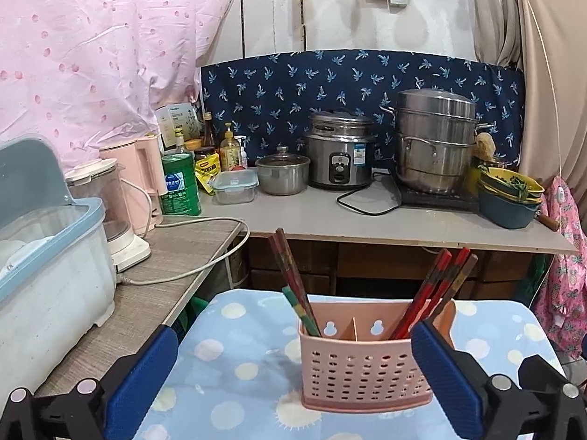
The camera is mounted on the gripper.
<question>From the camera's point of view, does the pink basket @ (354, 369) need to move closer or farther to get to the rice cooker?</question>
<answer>Farther</answer>
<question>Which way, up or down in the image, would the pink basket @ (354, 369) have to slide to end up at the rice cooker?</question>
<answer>Up</answer>
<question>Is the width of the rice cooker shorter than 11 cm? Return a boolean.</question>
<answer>False</answer>
